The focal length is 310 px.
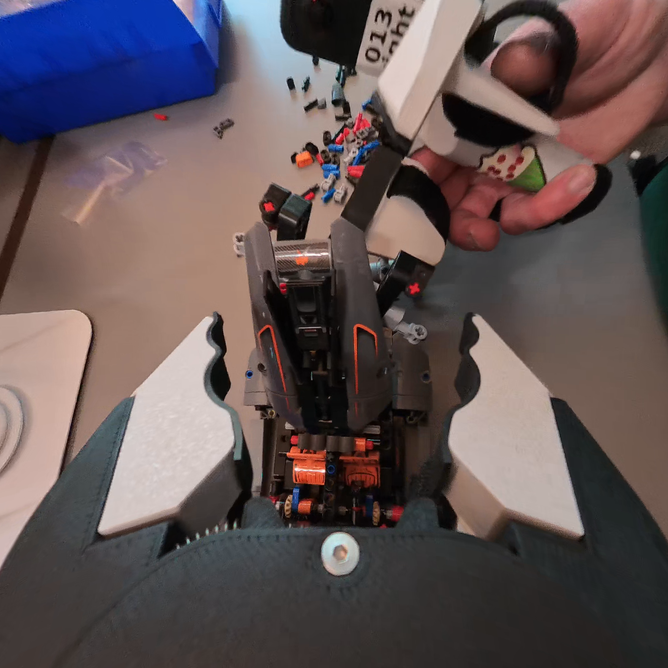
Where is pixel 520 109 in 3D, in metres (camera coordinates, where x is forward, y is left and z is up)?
(0.097, -0.059, 0.071)

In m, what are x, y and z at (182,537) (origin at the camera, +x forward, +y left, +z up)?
(0.061, 0.030, -0.041)

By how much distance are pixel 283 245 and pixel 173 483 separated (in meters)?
0.084

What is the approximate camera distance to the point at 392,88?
0.081 m

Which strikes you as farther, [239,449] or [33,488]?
[33,488]

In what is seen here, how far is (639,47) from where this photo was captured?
13.5 cm

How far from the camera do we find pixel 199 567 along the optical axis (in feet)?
0.155

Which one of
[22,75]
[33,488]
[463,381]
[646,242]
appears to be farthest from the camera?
[22,75]

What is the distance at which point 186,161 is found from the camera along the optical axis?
33.3 cm

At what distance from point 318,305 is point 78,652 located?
95 mm

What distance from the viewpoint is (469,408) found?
0.259ft

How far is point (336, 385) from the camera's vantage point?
13.8cm

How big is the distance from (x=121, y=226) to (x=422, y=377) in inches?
13.12

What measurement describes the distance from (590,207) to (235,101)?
0.360 meters

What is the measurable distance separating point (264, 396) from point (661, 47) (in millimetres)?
270

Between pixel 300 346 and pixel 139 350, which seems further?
pixel 139 350

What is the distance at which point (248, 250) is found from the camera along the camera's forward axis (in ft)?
0.386

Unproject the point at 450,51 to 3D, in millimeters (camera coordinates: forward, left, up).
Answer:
(82, -31, 74)

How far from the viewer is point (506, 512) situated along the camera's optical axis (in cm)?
5.7

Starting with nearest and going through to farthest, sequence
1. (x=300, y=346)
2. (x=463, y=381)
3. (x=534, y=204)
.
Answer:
(x=463, y=381) < (x=300, y=346) < (x=534, y=204)

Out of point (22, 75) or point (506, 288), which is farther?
point (22, 75)

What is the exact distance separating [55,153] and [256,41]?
0.891ft

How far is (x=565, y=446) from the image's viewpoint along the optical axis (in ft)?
0.225
